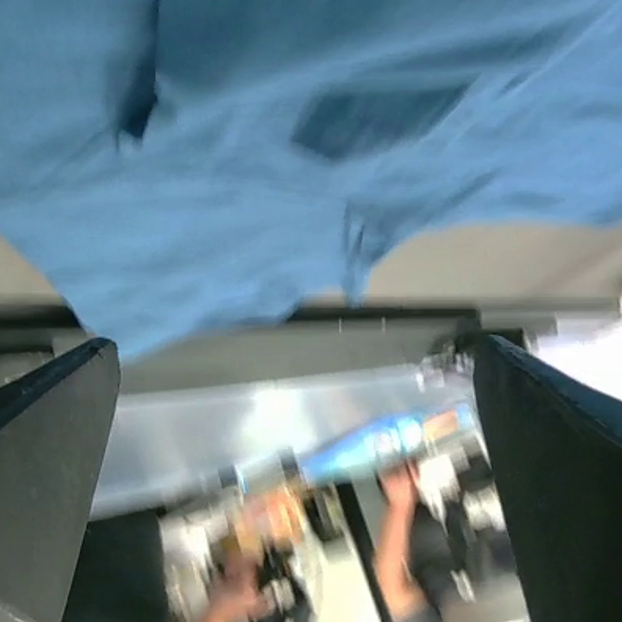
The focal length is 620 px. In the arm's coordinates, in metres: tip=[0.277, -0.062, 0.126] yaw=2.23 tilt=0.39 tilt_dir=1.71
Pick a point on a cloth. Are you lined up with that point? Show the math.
Cloth: at (220, 96)
Going straight down, the gripper lands at: (184, 59)
Offset right in the image ≈ 0.009 m
Offset up in the image ≈ -0.015 m
Image right, in the arm's axes = (cos(yaw), sin(yaw)) = (cos(2.23), sin(2.23)) = (-0.612, 0.790)
Image up, in the arm's axes = (-sin(yaw), cos(yaw)) = (-0.790, -0.612)
Move = offset right * image right + offset up * image up = 0.009 * (-0.612, 0.790) + (-0.015) * (-0.790, -0.612) = (0.006, 0.016) m
Target = tip + move = (0.277, -0.062) + (0.006, 0.016) = (0.283, -0.046) m
Length of the move = sqrt(0.006^2 + 0.016^2) = 0.017 m
Lined up (within 0.02 m)? 0.017 < 0.02, so yes
